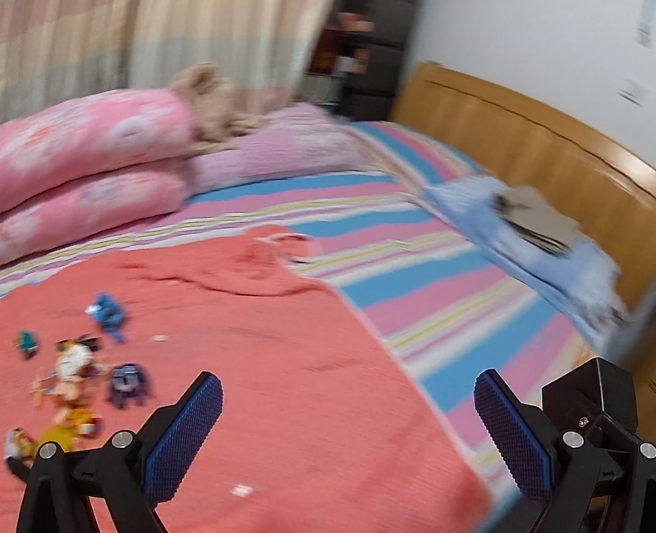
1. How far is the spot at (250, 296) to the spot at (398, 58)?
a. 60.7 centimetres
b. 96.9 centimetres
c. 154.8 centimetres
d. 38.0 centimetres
c
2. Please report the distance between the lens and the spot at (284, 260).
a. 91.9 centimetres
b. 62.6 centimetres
b
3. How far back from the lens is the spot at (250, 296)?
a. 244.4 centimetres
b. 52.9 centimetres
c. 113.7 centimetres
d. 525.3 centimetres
b
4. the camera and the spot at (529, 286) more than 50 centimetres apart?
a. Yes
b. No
a
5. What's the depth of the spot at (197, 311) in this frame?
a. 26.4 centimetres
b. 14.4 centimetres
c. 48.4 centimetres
c
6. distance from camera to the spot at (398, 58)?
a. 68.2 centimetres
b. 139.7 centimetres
b
